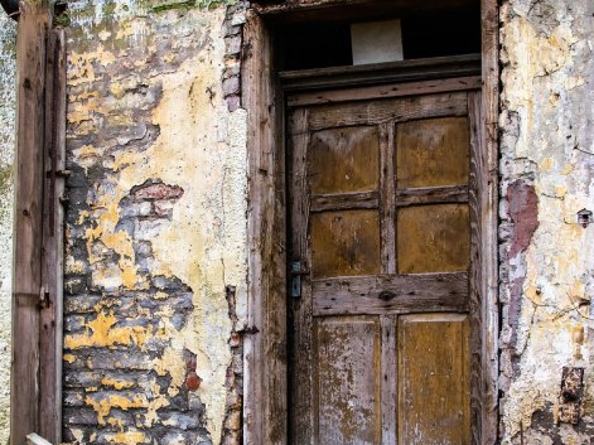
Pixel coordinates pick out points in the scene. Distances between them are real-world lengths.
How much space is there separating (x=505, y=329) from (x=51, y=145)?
254 centimetres

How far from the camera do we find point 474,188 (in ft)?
15.7

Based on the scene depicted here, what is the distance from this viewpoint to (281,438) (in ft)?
16.3

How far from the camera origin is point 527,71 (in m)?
4.53

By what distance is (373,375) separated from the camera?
194 inches

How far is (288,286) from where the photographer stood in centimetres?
508

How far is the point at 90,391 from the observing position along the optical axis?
5055 millimetres

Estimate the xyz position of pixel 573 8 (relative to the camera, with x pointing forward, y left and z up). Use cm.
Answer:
(448, -125, 97)

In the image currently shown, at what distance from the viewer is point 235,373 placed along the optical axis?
482cm

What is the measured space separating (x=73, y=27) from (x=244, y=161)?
4.21 ft

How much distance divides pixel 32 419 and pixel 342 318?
1.69m

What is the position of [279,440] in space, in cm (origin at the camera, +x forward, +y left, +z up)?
(493, 9, -111)

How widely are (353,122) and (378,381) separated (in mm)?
1328

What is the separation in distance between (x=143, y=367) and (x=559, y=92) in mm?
2433

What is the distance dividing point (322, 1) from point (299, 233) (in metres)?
1.19

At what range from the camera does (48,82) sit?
17.1 ft

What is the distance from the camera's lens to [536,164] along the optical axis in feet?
14.7

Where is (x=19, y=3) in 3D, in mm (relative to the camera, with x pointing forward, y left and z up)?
(5182, 1498, 1186)
